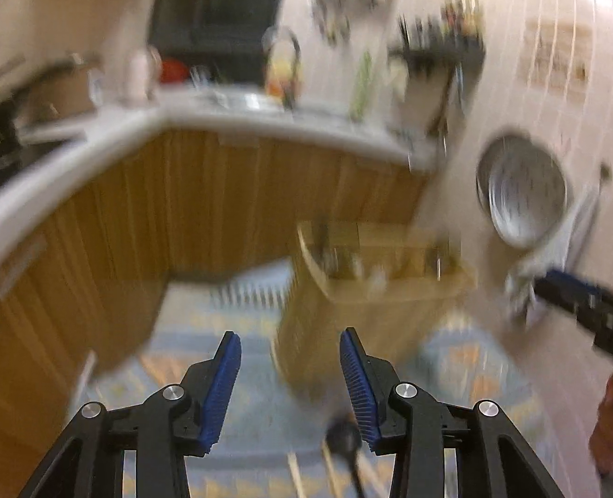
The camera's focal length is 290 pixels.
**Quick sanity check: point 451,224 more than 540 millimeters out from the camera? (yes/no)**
Yes.

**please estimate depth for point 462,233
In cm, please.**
Roughly 87.6 centimeters.

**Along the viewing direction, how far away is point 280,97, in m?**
Roughly 1.296 meters.

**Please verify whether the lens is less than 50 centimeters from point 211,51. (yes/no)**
No.

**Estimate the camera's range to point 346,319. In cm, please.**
Roughly 21.2 centimeters.

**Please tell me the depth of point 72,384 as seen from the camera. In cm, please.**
Roughly 40.7 centimeters.

